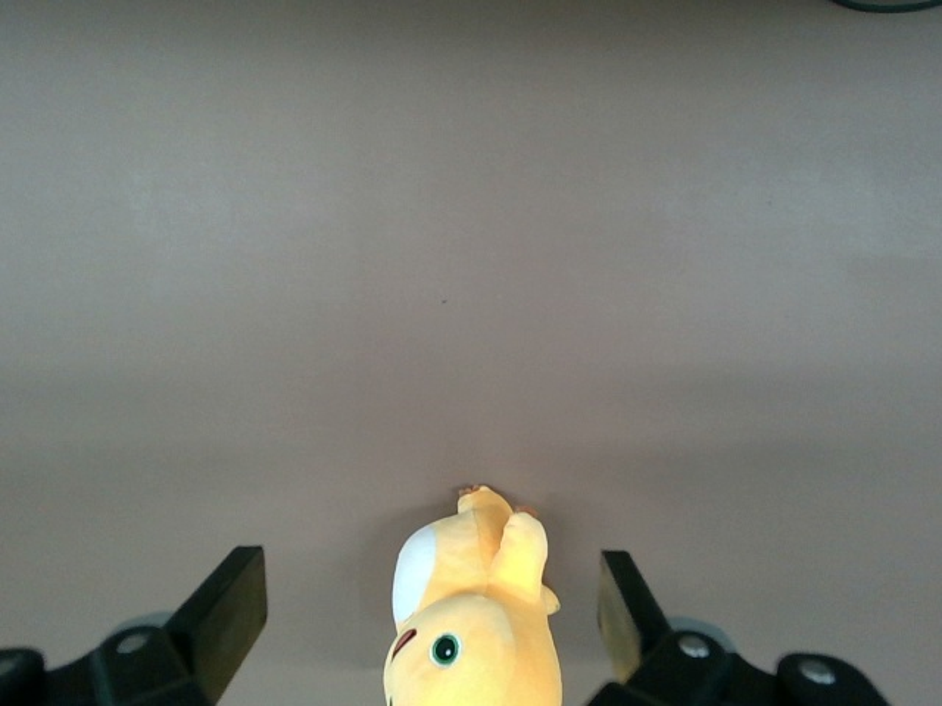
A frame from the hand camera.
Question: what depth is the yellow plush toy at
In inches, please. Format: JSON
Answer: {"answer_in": 18.1}

